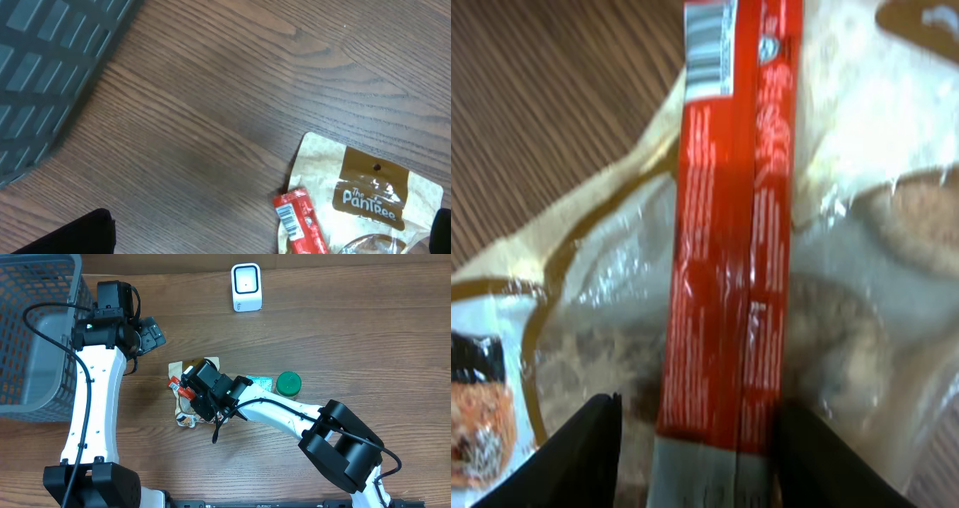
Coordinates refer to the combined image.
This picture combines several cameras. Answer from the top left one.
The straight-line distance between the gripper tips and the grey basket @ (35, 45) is 17.6 centimetres.
